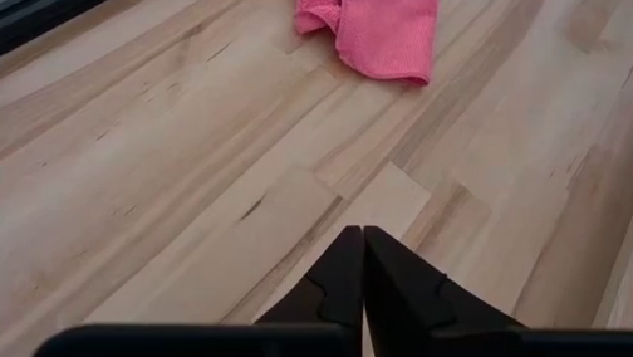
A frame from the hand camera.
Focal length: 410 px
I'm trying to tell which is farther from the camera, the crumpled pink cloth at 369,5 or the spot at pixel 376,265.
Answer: crumpled pink cloth at 369,5
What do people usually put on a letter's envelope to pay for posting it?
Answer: A postage stamp
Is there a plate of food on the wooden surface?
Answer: No, there is no plate of food on it.
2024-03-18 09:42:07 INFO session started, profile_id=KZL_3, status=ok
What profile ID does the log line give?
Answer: The profile ID in the log line is KZL_3.
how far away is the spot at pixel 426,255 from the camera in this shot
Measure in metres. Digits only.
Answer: 0.292
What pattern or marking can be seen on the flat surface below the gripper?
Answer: Wood grain in joined strips
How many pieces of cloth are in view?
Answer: Just one
